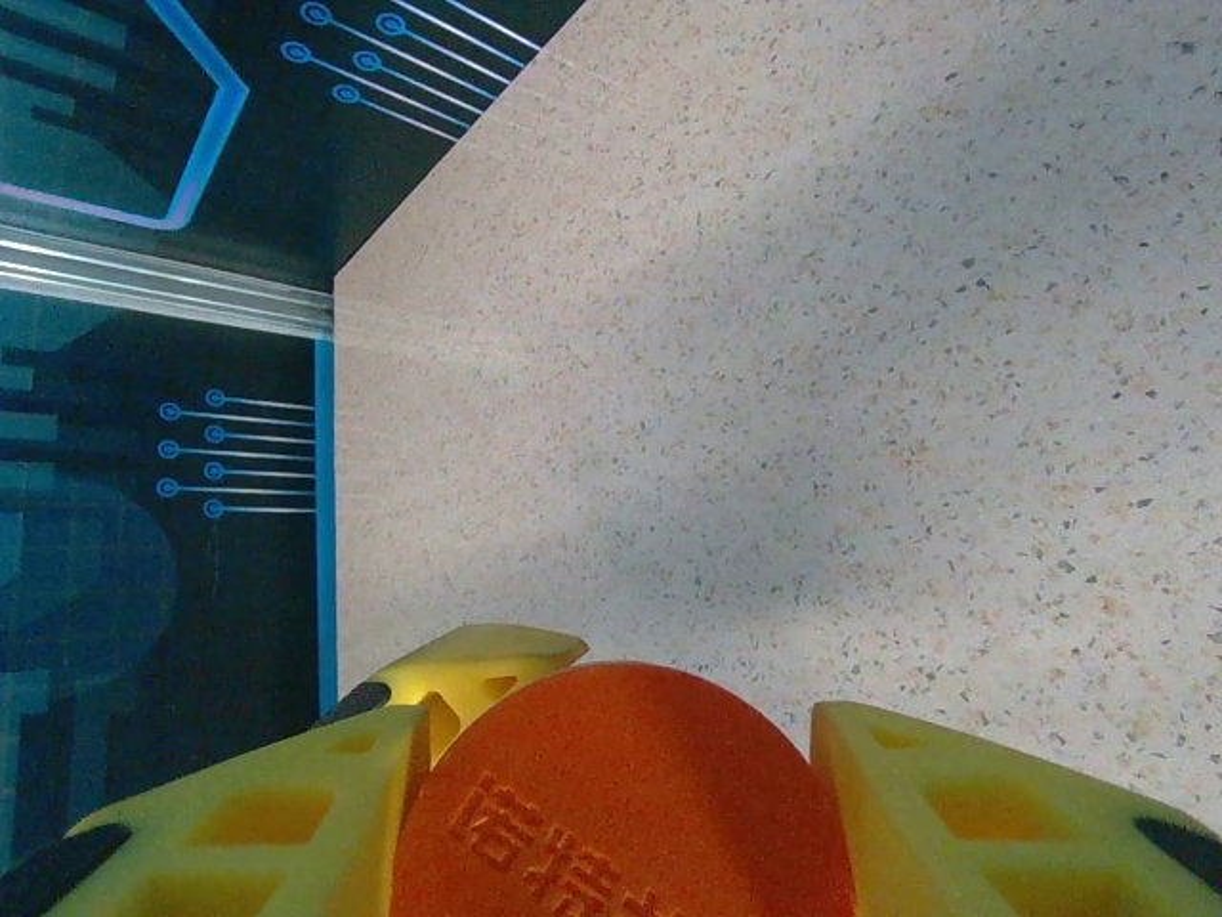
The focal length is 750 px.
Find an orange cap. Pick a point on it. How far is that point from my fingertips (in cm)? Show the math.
Where the fingertips would meet: pixel (624, 743), depth: about 9.3 cm
Orange cap: pixel (621, 788), depth: about 8.1 cm
Forward = object depth - fingertip depth = 8.1 - 9.3 = -1.2 cm
Right of the fingertips: about -0.1 cm
Down from the fingertips: about 0.1 cm
Distance = sqrt(forward^2 + right^2 + down^2) = sqrt((-1.2)^2 + (-0.1)^2 + 0.1^2) = 1.2 cm
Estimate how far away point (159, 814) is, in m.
0.065
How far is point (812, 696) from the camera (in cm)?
29.2
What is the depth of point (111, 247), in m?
0.667
